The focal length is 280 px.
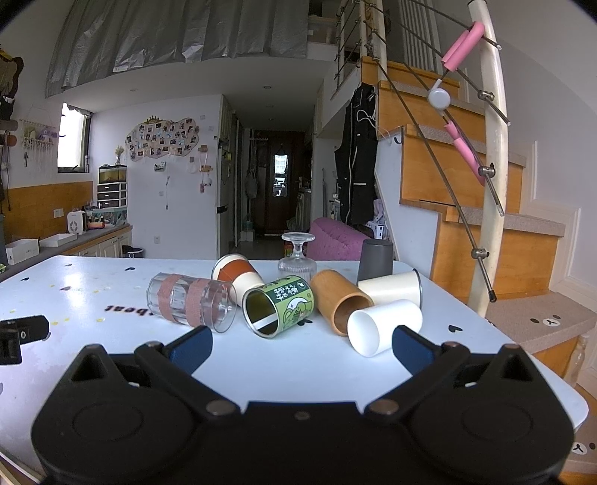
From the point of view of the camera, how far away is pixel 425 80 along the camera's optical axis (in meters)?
1.10

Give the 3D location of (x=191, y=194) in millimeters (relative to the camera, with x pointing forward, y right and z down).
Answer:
(2771, -1227, -689)

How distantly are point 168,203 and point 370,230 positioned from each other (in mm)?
2479

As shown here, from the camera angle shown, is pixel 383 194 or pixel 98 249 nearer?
pixel 383 194

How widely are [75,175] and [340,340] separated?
10.869 ft

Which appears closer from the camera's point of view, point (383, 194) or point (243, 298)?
point (243, 298)

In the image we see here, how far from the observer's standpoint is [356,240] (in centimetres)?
101.0

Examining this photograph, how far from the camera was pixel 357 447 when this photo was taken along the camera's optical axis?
0.140 ft

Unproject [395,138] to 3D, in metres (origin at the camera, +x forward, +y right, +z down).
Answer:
(0.768, 0.278, -0.372)

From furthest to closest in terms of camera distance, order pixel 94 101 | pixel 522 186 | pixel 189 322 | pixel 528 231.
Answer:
pixel 94 101
pixel 522 186
pixel 528 231
pixel 189 322

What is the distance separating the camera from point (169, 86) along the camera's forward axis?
2.07 m

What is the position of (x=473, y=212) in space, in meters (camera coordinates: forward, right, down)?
(0.568, 0.400, -0.111)

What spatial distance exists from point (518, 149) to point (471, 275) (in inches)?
31.44

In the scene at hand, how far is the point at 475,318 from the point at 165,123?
126.90 inches

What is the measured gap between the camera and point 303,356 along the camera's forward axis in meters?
0.34

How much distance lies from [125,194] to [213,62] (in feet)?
5.93

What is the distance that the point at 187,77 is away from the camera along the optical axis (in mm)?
1927

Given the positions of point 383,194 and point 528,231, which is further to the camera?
point 383,194

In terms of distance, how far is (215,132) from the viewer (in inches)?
103.88

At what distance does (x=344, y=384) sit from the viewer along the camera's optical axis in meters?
0.29

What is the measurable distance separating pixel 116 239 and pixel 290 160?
309.9 centimetres

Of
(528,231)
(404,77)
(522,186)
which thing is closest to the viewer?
(528,231)

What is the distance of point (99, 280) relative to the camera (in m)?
0.53
